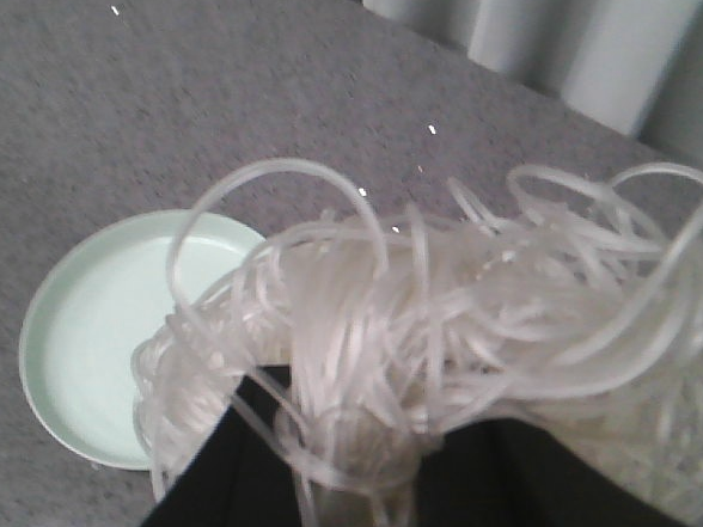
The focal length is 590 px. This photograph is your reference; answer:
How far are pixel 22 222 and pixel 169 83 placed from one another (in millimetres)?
189

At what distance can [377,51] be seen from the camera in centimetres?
59.0

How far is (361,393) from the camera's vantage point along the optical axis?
0.098 meters

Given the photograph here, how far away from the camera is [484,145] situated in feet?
1.729

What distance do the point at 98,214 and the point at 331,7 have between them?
0.335 metres

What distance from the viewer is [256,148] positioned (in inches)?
20.34

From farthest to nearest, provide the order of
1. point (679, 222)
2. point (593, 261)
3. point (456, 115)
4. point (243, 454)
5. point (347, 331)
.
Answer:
point (456, 115), point (679, 222), point (593, 261), point (347, 331), point (243, 454)

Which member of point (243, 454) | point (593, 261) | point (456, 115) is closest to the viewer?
point (243, 454)

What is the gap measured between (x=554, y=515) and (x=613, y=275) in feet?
0.226

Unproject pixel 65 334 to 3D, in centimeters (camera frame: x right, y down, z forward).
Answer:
(-19.6, 4.8, 40.8)

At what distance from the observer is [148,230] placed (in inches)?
17.66

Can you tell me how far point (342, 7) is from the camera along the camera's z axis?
627 mm

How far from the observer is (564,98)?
564 mm

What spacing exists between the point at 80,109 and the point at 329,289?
505 mm

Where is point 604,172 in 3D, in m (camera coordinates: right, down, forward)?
(0.219, -0.079, 0.512)

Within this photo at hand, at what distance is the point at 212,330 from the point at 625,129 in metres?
0.502

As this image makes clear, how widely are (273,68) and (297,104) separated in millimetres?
56

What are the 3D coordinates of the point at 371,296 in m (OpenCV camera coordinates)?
(0.004, 0.006, 0.108)

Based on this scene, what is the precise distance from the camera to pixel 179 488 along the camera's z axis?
0.078m

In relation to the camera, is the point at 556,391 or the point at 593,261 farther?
the point at 593,261

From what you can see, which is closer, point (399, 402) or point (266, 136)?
point (399, 402)

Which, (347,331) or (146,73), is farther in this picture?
(146,73)

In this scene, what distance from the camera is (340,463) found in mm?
93
